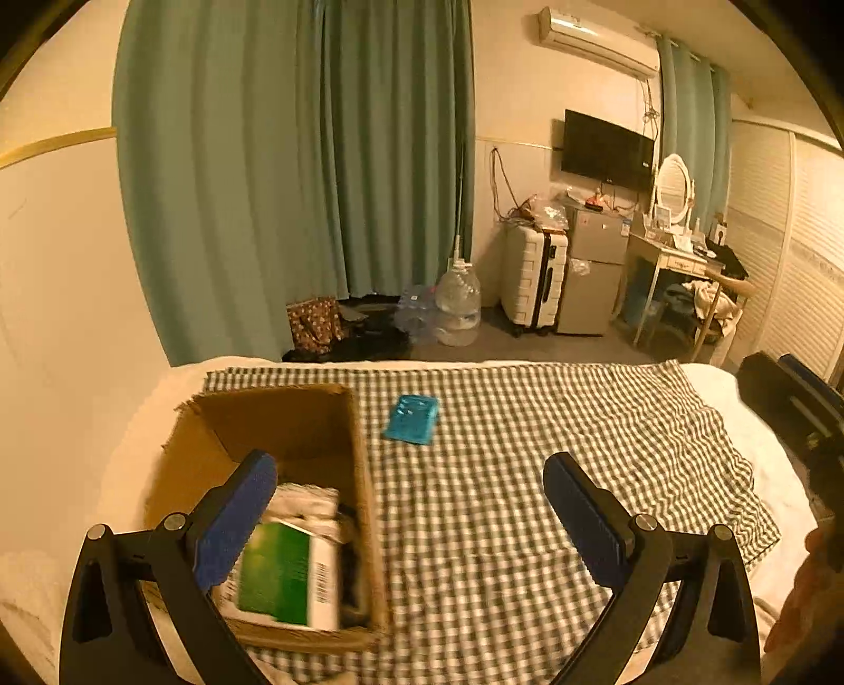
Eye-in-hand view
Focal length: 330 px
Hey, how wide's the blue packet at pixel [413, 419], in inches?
Around 3.0 in.
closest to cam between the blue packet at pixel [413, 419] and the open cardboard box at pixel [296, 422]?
The open cardboard box.
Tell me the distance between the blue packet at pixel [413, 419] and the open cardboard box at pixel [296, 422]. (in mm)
Around 189 mm.
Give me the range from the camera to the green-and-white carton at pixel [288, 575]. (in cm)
Around 19.3 cm.
